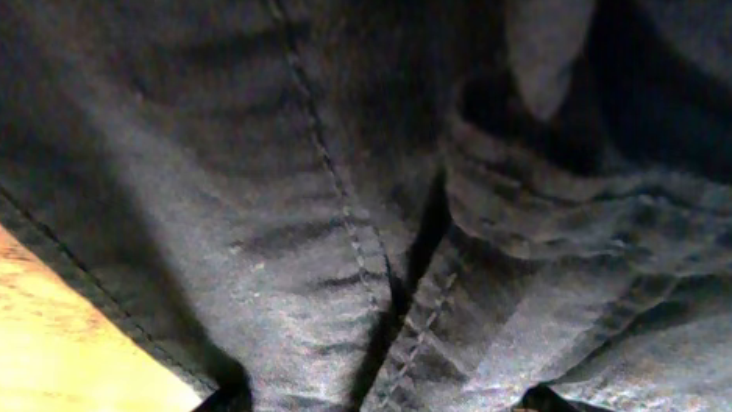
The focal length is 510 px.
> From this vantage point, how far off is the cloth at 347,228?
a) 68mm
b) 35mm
a) 68mm
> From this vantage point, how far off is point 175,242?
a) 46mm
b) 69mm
b) 69mm
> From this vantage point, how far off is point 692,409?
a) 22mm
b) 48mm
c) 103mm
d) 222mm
c) 103mm
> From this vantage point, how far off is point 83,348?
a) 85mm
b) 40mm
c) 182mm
a) 85mm
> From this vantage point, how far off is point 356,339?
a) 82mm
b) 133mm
a) 82mm
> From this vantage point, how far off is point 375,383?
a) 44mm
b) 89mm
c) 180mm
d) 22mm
b) 89mm
